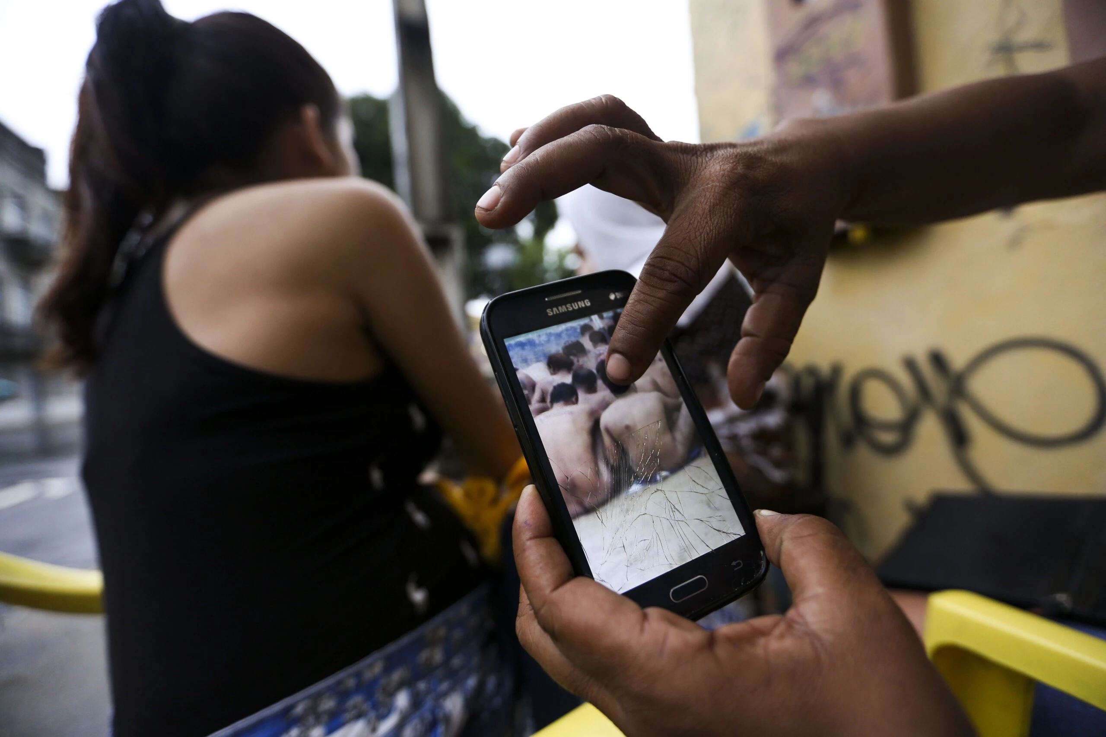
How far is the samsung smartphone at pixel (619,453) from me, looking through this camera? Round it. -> 22 cm
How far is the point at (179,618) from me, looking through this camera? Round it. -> 29 cm
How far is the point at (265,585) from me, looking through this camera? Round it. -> 30 cm
